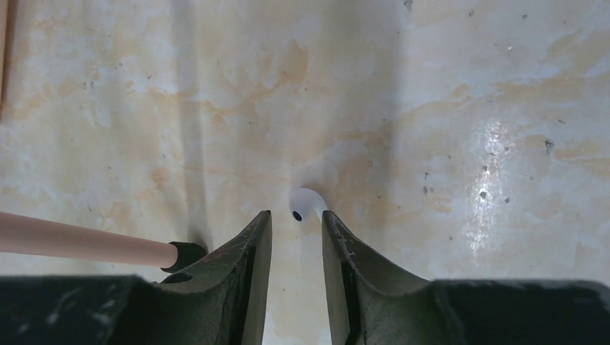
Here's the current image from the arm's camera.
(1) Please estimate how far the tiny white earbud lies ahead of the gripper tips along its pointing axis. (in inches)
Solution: Approximately 0.6 inches.
